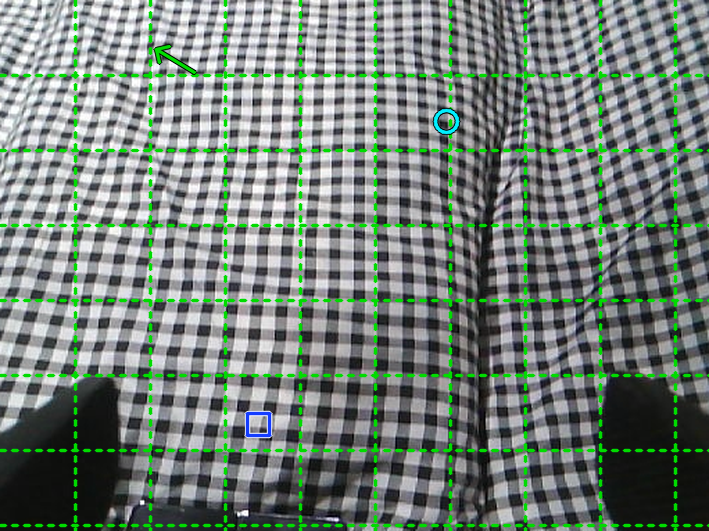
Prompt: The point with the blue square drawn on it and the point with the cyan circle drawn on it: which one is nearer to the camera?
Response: the point with the blue square drawn on it

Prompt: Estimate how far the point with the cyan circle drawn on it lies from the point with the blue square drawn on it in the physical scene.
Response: approx. 35.5cm

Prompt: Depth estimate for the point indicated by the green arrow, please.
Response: approx. 75.1cm

